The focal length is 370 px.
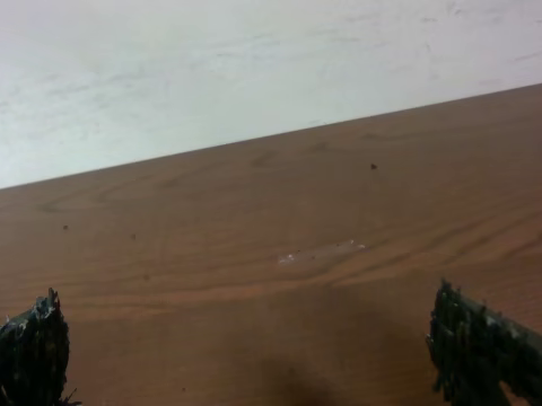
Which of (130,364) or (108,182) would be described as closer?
(130,364)

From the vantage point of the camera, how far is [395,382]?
245mm

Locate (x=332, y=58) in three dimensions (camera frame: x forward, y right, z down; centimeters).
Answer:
(55.8, 9.1, -21.8)

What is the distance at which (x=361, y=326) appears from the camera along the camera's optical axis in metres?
0.28

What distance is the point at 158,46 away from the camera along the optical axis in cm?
51.7

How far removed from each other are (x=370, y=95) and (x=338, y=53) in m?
0.09

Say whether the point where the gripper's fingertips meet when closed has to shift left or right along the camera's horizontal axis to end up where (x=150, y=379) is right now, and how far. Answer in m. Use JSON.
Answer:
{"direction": "left", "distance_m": 0.083}

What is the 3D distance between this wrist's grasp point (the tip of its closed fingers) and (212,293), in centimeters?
25.0

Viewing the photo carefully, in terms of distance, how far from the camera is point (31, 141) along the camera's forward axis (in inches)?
22.26

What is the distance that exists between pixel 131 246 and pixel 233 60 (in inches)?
12.22

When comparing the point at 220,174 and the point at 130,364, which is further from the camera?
the point at 220,174

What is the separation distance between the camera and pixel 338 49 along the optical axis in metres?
0.55

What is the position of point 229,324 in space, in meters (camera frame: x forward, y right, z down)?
(0.304, -0.035, 0.101)

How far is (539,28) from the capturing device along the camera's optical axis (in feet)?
1.88

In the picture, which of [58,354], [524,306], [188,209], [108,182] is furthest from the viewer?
[108,182]

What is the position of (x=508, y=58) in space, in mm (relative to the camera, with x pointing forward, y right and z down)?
(591, 365, -224)

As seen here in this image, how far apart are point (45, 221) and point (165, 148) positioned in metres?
0.21

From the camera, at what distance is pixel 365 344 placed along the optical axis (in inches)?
10.69

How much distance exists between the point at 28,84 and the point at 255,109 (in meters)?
0.35

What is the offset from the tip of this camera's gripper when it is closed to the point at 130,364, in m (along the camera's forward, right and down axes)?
(0.189, -0.104, 0.095)

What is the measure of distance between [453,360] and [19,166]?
2.275ft

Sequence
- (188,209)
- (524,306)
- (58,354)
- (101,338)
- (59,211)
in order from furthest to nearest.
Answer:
(59,211)
(188,209)
(101,338)
(524,306)
(58,354)

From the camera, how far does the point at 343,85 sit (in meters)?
0.58

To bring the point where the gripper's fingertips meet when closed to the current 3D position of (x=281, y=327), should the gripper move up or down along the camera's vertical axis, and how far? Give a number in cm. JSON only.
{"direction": "down", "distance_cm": 6.5}

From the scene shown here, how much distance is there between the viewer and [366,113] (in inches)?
24.05

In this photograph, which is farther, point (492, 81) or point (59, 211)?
point (492, 81)

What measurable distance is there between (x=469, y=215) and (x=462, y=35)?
33.8 cm
